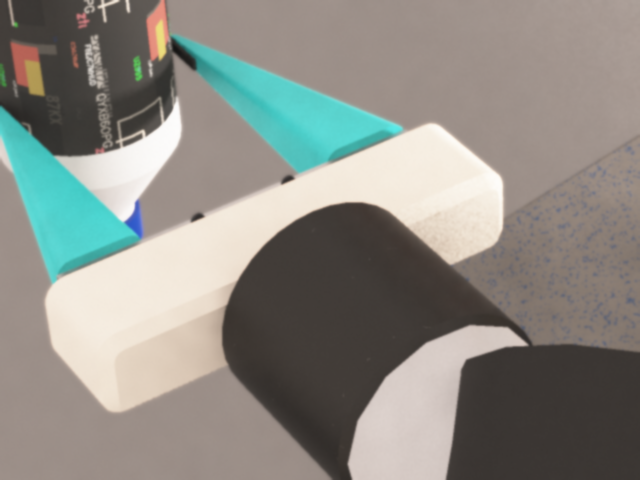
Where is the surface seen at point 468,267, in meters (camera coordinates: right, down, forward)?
(0.070, 0.013, 1.182)

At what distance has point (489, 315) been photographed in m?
0.73

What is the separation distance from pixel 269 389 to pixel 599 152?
4.776 feet

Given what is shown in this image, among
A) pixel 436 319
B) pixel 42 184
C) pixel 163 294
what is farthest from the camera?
pixel 42 184

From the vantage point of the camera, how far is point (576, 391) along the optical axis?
66.5 centimetres

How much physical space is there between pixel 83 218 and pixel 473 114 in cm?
142.0

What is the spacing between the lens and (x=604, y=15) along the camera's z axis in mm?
2228

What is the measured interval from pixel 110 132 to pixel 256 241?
0.365ft

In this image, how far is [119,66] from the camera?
0.86 metres

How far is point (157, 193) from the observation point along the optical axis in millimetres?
2227

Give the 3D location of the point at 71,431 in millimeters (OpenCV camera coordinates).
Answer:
(-213, 164, 2156)

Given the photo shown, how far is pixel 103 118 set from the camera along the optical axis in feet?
2.87

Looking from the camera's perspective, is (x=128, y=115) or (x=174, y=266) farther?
(x=128, y=115)

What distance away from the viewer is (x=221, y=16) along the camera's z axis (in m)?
2.28

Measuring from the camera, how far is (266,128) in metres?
0.86

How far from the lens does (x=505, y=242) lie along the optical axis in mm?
1184

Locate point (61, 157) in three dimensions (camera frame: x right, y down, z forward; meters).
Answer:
(-0.091, -0.029, 0.882)

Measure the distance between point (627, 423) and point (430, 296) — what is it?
0.09m

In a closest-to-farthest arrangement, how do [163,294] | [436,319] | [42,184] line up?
1. [436,319]
2. [163,294]
3. [42,184]

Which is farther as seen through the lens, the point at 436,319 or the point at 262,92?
the point at 262,92

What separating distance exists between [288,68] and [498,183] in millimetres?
1450

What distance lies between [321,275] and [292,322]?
16 mm
